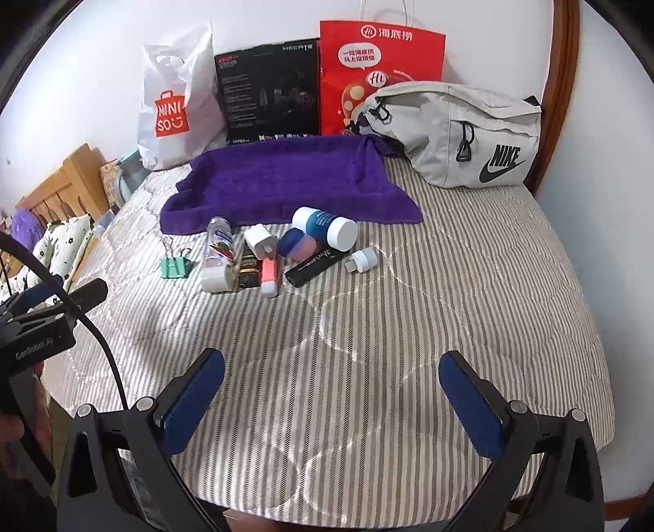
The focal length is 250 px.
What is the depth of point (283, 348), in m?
0.227
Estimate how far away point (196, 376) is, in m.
0.081
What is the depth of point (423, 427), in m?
0.179
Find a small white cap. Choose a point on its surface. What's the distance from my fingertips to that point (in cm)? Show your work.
Where the fingertips would meet: pixel (334, 347), depth ≈ 12.9 cm
Small white cap: pixel (341, 233), depth ≈ 26.0 cm
Ahead = object depth - fingertip depth = 26.0 - 12.9 = 13.1 cm
Right of the fingertips ≈ 0.9 cm
Down from the fingertips ≈ -8.3 cm
Distance = √(ahead² + right² + down²) = √(13.1² + 0.9² + (-8.3)²) = 15.5 cm
